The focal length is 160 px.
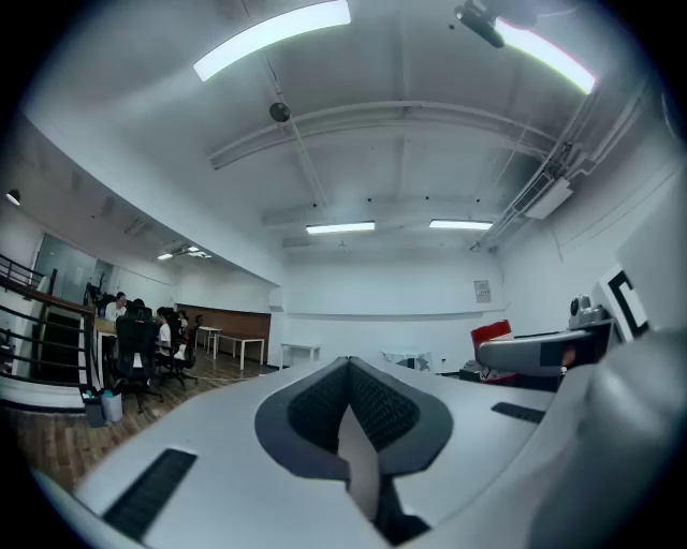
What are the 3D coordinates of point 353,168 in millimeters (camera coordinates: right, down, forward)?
(140, -1825, 2483)

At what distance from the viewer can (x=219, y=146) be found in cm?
186.9

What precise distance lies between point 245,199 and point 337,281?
2995 mm

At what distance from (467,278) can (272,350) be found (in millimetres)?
5731

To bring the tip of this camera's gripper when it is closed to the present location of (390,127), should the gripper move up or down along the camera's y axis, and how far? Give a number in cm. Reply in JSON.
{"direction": "up", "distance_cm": 204.6}

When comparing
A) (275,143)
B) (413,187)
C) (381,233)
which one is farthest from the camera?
(381,233)

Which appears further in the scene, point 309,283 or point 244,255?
point 309,283

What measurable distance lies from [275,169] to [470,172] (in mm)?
3485

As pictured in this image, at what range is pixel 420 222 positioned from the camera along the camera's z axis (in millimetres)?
3589

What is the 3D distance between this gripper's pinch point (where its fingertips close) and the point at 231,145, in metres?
3.256

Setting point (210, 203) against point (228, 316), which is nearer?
point (210, 203)

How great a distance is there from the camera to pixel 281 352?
3647 millimetres

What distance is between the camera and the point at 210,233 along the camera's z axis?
7.330ft

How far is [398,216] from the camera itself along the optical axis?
344.4cm

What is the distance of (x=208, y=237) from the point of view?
2.192 meters

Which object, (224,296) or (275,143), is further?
(224,296)

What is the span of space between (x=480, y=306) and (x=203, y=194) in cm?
649.8

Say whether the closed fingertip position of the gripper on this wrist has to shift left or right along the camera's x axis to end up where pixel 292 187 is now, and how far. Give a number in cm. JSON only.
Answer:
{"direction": "left", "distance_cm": 104.6}

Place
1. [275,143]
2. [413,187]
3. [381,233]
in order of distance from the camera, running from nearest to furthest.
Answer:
[275,143], [413,187], [381,233]

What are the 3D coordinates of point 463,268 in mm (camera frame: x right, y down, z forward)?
(3239, -182, 3900)

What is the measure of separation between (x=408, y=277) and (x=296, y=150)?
3715 mm

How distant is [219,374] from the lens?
2.706 m

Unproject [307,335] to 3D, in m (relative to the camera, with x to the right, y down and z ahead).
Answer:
(-1.028, 1.628, 4.181)

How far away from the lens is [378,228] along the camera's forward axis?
3.933 meters

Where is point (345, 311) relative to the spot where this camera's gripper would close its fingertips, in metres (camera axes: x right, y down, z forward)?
(-0.019, 0.891, 4.023)

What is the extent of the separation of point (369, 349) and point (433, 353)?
1598 millimetres

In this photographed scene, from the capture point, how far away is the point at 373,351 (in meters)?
3.801
